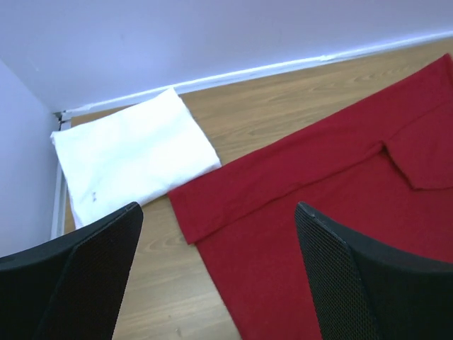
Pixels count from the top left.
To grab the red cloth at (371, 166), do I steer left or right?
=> Right.
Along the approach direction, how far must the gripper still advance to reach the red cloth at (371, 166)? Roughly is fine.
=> Roughly 0.24 meters.
